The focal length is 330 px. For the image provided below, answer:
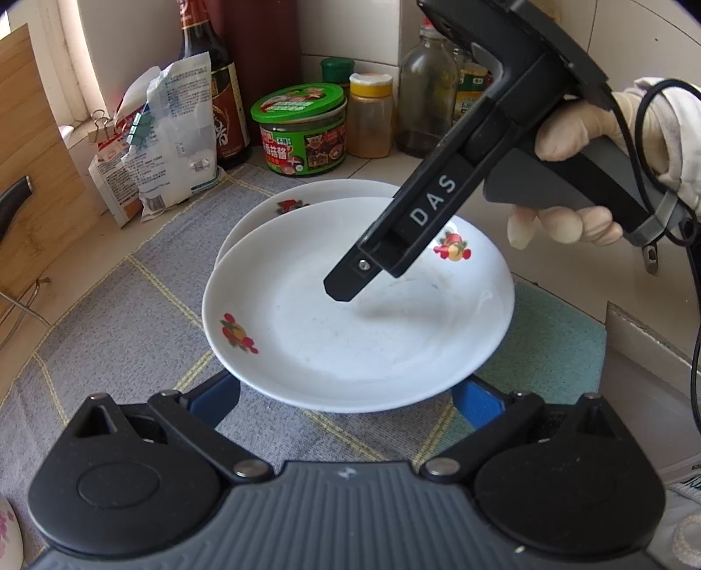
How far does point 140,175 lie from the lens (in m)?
0.275

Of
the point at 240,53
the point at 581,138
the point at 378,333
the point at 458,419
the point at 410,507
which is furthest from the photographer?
the point at 240,53

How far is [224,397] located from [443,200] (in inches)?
4.40

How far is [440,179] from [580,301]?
226 millimetres

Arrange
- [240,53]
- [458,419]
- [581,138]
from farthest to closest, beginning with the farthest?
[240,53], [458,419], [581,138]

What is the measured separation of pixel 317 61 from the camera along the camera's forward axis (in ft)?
1.186

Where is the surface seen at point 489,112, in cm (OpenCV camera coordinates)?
(5.4, -6.9, 10.1)

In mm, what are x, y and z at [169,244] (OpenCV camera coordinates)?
(-175, -50, 288)

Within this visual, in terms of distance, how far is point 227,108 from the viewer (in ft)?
0.994

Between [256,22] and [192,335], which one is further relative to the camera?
[256,22]

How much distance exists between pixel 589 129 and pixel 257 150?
0.376 metres

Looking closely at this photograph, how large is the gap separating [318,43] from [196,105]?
0.197 m

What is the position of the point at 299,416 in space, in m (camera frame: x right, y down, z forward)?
(-0.029, 0.077, 0.194)

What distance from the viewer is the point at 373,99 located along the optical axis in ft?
1.010

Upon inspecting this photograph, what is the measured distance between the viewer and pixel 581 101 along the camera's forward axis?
0.100 metres

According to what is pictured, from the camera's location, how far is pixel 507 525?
0.040 m

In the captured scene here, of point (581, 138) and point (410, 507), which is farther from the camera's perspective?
point (581, 138)

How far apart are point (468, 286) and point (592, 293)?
0.187m

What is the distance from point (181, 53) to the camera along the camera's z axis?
0.808ft

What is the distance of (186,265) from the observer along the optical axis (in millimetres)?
270

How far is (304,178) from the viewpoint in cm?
34.3

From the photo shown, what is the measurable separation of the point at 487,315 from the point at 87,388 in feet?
0.961

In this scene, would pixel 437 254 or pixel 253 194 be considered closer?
pixel 437 254
